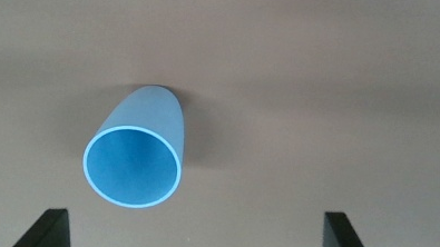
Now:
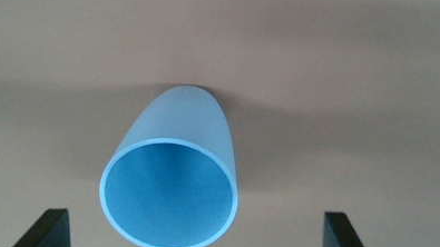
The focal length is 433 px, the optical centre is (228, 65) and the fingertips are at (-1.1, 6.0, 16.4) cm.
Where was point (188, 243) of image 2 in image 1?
[149, 200]
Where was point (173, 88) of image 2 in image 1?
[142, 87]
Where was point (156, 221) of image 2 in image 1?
[128, 185]
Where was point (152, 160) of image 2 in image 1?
[125, 142]
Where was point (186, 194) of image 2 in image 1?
[150, 167]
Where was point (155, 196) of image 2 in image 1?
[127, 167]
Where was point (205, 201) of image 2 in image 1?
[163, 172]
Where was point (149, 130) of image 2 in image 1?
[123, 119]
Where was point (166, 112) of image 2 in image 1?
[136, 107]
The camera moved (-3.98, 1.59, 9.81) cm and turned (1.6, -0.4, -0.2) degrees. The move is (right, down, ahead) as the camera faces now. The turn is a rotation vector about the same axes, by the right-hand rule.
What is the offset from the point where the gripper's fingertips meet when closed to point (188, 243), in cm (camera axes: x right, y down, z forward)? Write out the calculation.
Same point in image 1: (149, 200)
Lens distortion: small
Corrected for the turn = (149, 200) rotated by (-1.6, 0.4, 0.2) degrees = (151, 213)
Parallax in x = 151 - 188 = -37 px
Pixels from centre = 151 - 228 = -77 px
Depth = (focal length * move right - pixels from centre * move ahead) / parallax = (433 * (-3.98) - (-77) * 9.81) / (-37) = (-1723.34 - (-755.37)) / (-37) = -967.97 / (-37) = 26.2 cm
Right of the camera = (x - centre x) * depth / focal length = (188 - 228) * 26.2 / 433 = -2.4 cm
Down from the camera = (y - centre y) * depth / focal length = (243 - 65) * 26.2 / 433 = 10.8 cm
From the fingertips = (right, down, depth) - fingertips = (-2.4, 10.8, 26.2) - (-1.1, 6.0, 16.4) = (-1.3, 4.8, 9.8) cm
Would the fingertips close on that exact spot? no
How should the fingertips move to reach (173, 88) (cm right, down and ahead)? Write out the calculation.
Same point in image 1: (142, 87)
Lens distortion: small
Corrected for the turn = (142, 87) rotated by (-1.6, 0.4, 0.2) degrees = (145, 99)
Parallax in x = 145 - 173 = -28 px
Pixels from centre = 145 - 228 = -83 px
Depth = (focal length * move right - pixels from centre * move ahead) / parallax = (433 * (-3.98) - (-83) * 9.81) / (-28) = (-1723.34 - (-814.23)) / (-28) = -909.11 / (-28) = 32.5 cm
Right of the camera = (x - centre x) * depth / focal length = (173 - 228) * 32.5 / 433 = -4.1 cm
Down from the camera = (y - centre y) * depth / focal length = (88 - 65) * 32.5 / 433 = 1.7 cm
From the fingertips = (right, down, depth) - fingertips = (-4.1, 1.7, 32.5) - (-1.1, 6.0, 16.4) = (-3.0, -4.3, 16.1) cm
Would the fingertips close on that exact spot? no
